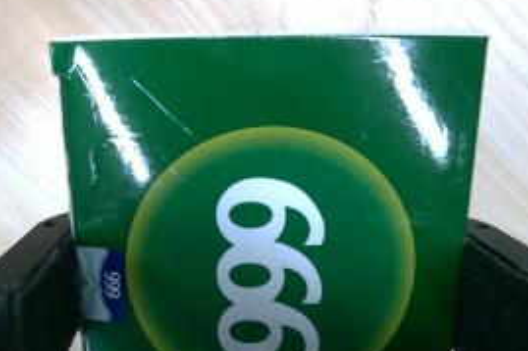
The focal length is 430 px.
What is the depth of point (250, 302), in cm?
7.9
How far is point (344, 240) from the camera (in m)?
0.076
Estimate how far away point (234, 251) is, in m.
0.077
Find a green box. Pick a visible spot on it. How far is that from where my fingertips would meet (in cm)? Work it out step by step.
Where the fingertips would meet: at (252, 230), depth ≈ 11.2 cm
Green box: at (269, 151), depth ≈ 7.3 cm
Forward = object depth - fingertip depth = 7.3 - 11.2 = -3.9 cm
Right of the fingertips ≈ 0.0 cm
Down from the fingertips ≈ -1.6 cm
Total distance = sqrt(forward^2 + right^2 + down^2) = sqrt((-3.9)^2 + 0.0^2 + (-1.6)^2) = 4.2 cm
